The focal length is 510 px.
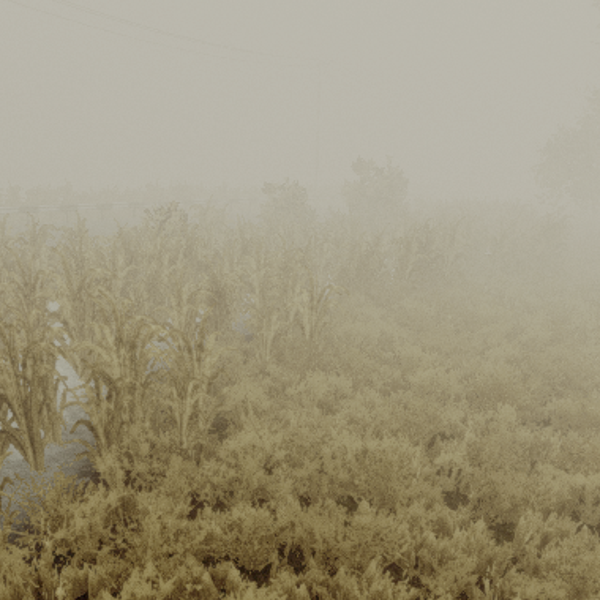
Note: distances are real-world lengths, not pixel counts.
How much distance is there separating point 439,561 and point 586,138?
28.9 meters

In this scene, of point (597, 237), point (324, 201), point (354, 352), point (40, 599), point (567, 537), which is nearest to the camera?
point (40, 599)

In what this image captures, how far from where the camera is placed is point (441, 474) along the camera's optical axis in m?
5.55

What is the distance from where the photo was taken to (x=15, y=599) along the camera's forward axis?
3282 mm

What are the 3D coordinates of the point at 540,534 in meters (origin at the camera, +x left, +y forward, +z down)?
(-2.11, 4.52, 2.10)

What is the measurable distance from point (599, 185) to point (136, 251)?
84.2 feet

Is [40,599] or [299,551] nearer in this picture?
[40,599]

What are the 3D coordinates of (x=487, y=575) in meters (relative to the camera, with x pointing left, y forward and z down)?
(-1.46, 3.94, 2.19)

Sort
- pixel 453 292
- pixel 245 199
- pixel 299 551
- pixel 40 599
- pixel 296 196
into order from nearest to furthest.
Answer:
pixel 40 599, pixel 299 551, pixel 453 292, pixel 296 196, pixel 245 199

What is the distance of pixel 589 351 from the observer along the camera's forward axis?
9.43 meters

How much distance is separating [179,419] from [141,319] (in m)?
1.26

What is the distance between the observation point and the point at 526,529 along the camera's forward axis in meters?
4.66

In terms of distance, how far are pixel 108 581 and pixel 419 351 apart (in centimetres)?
578

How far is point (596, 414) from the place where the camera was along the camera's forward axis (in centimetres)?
659

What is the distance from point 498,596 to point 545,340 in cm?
649

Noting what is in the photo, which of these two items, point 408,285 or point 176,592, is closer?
point 176,592

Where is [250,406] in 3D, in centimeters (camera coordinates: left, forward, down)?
(63, 608, 133)

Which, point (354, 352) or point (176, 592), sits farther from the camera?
point (354, 352)

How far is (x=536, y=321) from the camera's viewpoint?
10963 mm

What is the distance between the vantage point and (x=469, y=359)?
345 inches

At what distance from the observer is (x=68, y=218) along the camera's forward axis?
26.7 meters

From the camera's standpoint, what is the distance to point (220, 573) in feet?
12.3

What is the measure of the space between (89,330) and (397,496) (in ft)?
16.9
